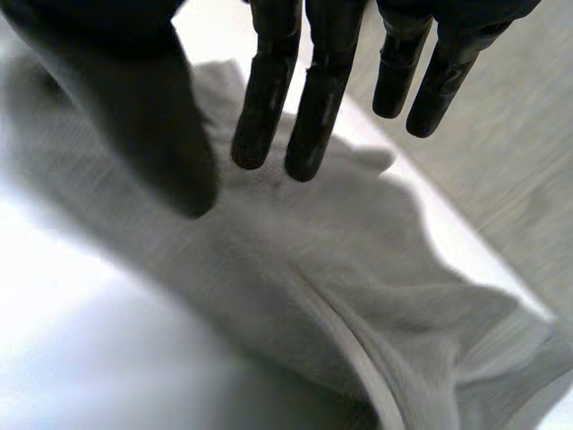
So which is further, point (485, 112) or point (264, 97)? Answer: Between point (485, 112) and point (264, 97), the greater distance from the camera belongs to point (485, 112).
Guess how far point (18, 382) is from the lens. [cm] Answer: Point (18, 382) appears at a camera distance of 13.9 centimeters.
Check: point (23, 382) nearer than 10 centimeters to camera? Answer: no
